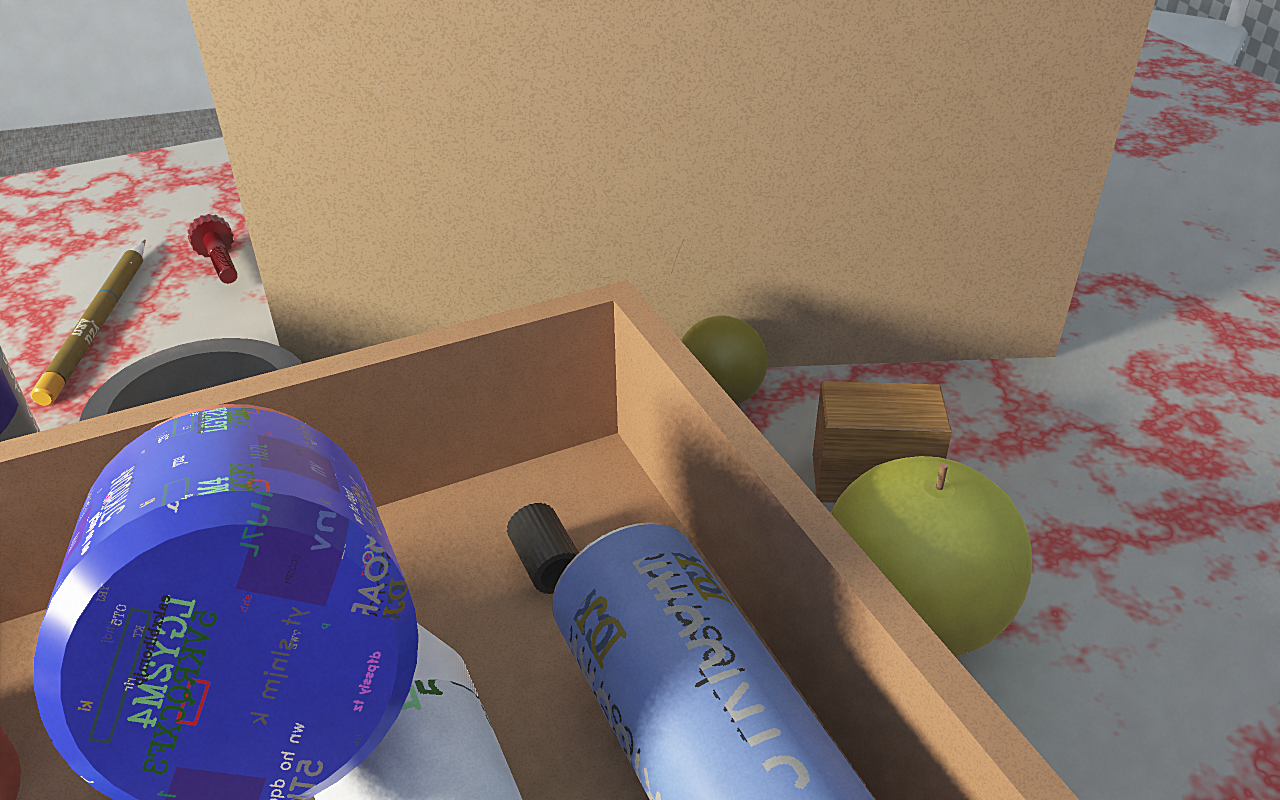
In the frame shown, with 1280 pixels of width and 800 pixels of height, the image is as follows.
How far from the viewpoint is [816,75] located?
44.3 centimetres

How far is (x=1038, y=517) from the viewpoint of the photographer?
45.1 centimetres

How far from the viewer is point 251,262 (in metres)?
0.62

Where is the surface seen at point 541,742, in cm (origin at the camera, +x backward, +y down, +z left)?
(-36.5, 11.6, 3.3)

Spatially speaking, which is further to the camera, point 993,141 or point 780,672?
point 993,141

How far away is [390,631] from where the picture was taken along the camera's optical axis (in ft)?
0.86

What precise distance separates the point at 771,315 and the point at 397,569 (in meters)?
0.29

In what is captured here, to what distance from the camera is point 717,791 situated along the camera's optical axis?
281 mm

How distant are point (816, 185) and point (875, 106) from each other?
42 mm

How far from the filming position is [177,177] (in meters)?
0.71

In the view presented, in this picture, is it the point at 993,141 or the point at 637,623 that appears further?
the point at 993,141

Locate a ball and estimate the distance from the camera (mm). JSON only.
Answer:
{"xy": [729, 354], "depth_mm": 482}

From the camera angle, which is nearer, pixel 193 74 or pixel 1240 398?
pixel 1240 398

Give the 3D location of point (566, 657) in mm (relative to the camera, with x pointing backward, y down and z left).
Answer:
(-393, 94, 27)

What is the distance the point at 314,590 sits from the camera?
25.5 centimetres

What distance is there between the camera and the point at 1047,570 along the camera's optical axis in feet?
1.40

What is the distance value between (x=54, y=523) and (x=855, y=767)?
298 millimetres

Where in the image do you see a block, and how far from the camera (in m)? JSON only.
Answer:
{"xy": [874, 429], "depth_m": 0.432}

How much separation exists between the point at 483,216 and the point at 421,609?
0.17 m
